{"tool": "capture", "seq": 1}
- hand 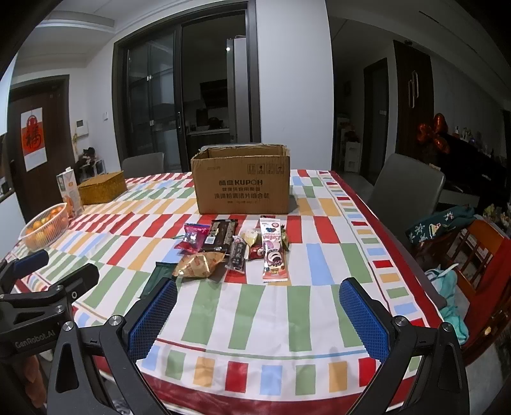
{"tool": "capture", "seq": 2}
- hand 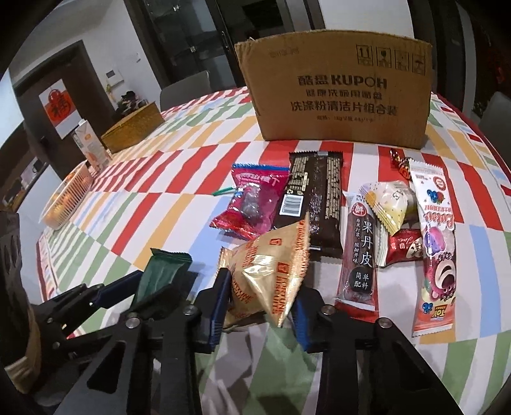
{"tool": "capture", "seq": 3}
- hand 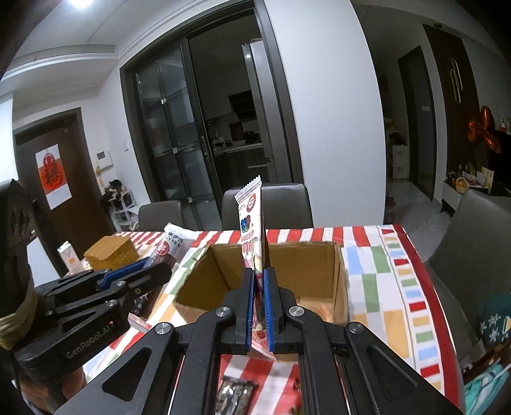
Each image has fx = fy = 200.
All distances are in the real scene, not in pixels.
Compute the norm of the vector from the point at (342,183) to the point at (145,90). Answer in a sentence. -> The straight-line distance between the point at (342,183) and the point at (145,90) is 2023 mm.
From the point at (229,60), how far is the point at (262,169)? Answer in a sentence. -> The Euclidean distance from the point at (229,60) to the point at (262,169) measures 2219 mm.
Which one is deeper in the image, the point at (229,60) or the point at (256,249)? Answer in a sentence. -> Between the point at (256,249) and the point at (229,60), the object deeper in the scene is the point at (229,60).
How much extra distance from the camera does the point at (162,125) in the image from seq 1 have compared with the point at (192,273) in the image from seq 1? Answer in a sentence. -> The front-to-back separation from the point at (192,273) in the image from seq 1 back to the point at (162,125) in the image from seq 1 is 1357 mm.
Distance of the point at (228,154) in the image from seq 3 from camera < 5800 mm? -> Yes
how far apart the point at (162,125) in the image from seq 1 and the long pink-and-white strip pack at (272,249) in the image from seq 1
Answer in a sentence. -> The straight-line distance between the point at (162,125) in the image from seq 1 and the long pink-and-white strip pack at (272,249) in the image from seq 1 is 1926 mm.
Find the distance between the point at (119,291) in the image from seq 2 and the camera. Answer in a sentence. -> Seen from the camera, the point at (119,291) in the image from seq 2 lies at a depth of 130 mm.
